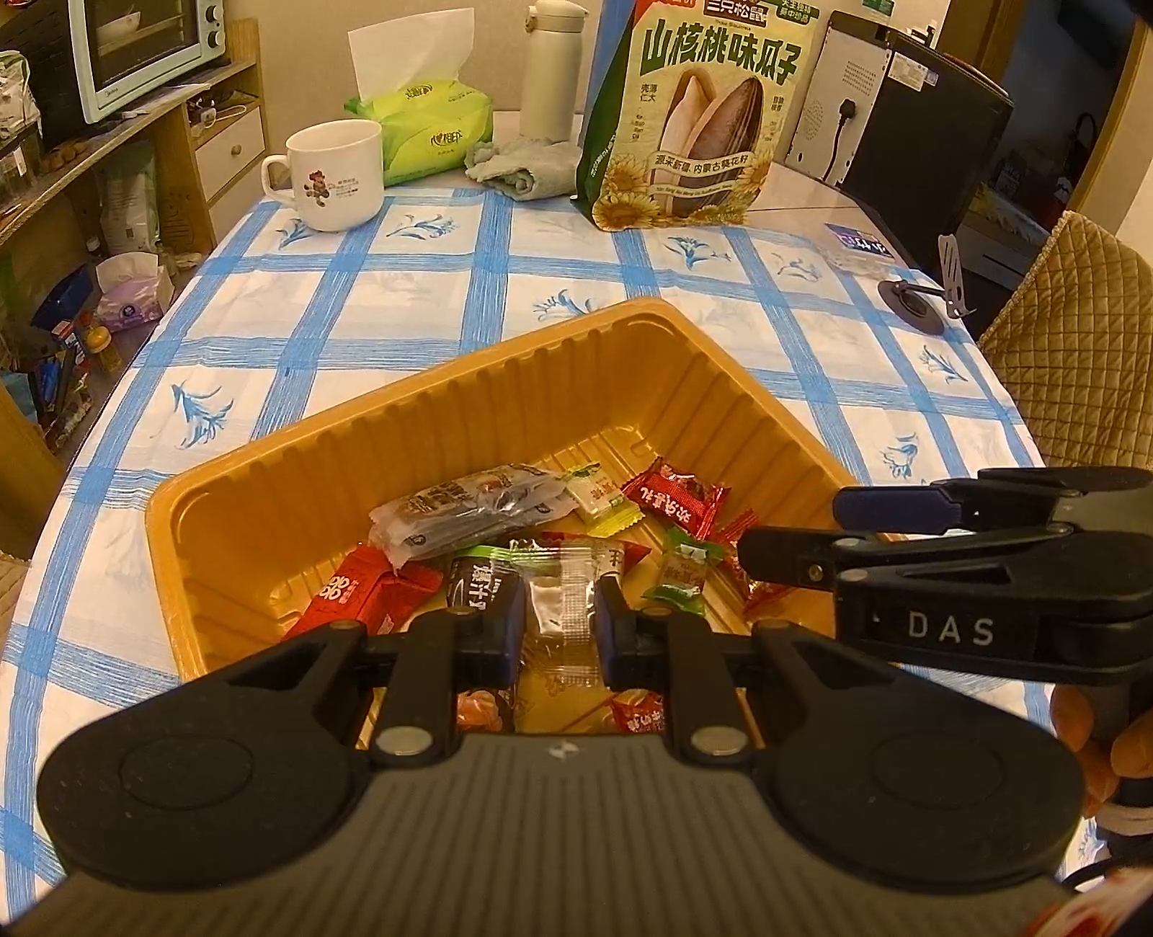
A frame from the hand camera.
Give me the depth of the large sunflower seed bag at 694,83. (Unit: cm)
35.0
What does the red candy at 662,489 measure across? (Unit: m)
0.023
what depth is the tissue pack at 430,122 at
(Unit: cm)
44.0
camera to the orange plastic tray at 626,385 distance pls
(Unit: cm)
28.9
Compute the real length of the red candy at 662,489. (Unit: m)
0.046
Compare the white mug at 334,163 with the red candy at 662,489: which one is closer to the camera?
red candy
